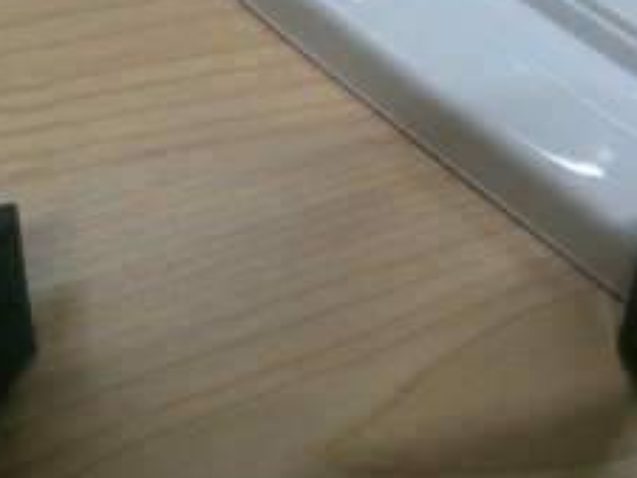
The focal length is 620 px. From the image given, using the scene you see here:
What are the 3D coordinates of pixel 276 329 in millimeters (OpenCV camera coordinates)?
(-7, 15, 101)

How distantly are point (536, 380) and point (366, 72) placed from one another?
6.2 centimetres

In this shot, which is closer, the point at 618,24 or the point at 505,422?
the point at 505,422

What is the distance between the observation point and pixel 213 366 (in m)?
0.098

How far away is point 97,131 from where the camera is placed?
0.368ft

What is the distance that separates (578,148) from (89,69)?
92 millimetres

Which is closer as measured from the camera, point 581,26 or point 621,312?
point 621,312

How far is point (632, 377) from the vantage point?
10.4 cm

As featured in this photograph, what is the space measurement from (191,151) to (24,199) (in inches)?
1.23

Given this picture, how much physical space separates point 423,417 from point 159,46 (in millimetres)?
85

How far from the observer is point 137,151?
0.111m

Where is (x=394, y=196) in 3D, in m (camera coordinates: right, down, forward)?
(0.014, -0.008, 0.113)

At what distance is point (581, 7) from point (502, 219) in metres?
0.054

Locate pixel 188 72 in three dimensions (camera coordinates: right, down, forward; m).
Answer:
(-0.026, -0.033, 0.119)

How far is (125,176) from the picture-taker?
109 millimetres

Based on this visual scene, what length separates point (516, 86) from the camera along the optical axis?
113mm

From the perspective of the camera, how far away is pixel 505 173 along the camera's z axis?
11.2 cm

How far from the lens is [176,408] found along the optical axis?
0.313 ft

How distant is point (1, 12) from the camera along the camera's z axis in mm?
121

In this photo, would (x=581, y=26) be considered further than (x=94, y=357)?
Yes

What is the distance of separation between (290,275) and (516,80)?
0.054 metres
